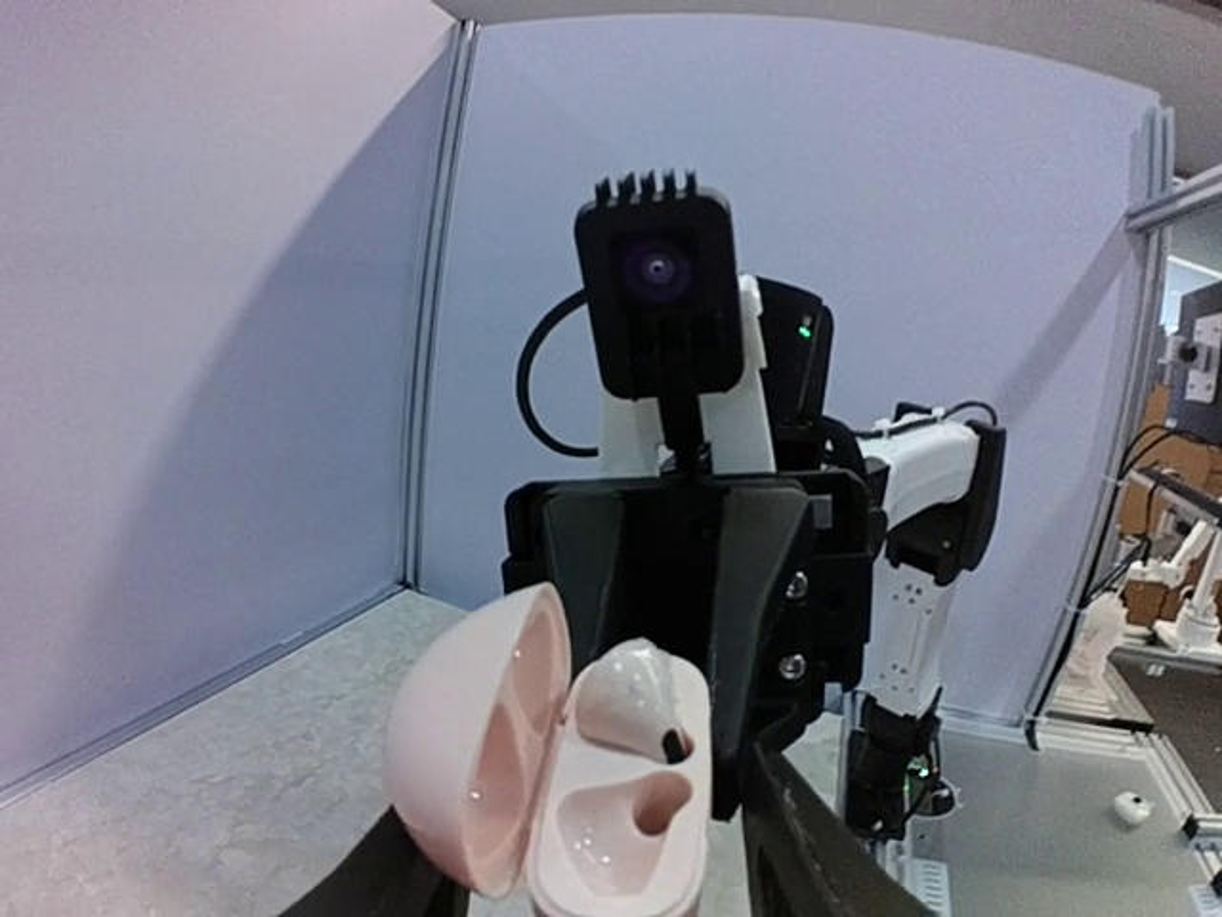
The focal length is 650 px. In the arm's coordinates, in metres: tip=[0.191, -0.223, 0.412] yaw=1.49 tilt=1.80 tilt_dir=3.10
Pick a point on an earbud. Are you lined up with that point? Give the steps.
Earbud: at (625, 711)
Going straight down, the gripper lands at: (608, 786)
Gap right in the image ≈ -0.001 m
Gap up in the image ≈ -0.006 m (measured parallel to the ground, though from here the point appears above the landing spot)
Image right, in the arm's axes = (cos(yaw), sin(yaw)) = (cos(1.49), sin(1.49)) = (0.081, 0.997)
Image up, in the arm's axes = (-sin(yaw), cos(yaw)) = (-0.997, 0.081)
Move = gap right · image right + gap up · image up = -0.001 · (0.081, 0.997) + (-0.006) · (-0.997, 0.081) = (0.006, -0.001) m
Goal = tip + move = (0.191, -0.223) + (0.006, -0.001) = (0.197, -0.224) m
Distance to move = √(0.006² + (-0.001)²) = 0.006 m
Lined up (within 0.02 m)? 0.006 < 0.02, so yes
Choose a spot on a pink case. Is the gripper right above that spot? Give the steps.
Pink case: at (503, 793)
Going straight down, the gripper lands at: (608, 786)
Gap right in the image ≈ -0.014 m
Gap up in the image ≈ -0.020 m
Image right, in the arm's axes = (cos(yaw), sin(yaw)) = (cos(1.49), sin(1.49)) = (0.081, 0.997)
Image up, in the arm's axes = (-sin(yaw), cos(yaw)) = (-0.997, 0.081)
Move = gap right · image right + gap up · image up = -0.014 · (0.081, 0.997) + (-0.020) · (-0.997, 0.081) = (0.019, -0.016) m
Goal = tip + move = (0.191, -0.223) + (0.019, -0.016) = (0.210, -0.239) m
Distance to move = √(0.019² + (-0.016)²) = 0.025 m
Lined up (within 0.02 m)? 0.025 ≥ 0.02, so no
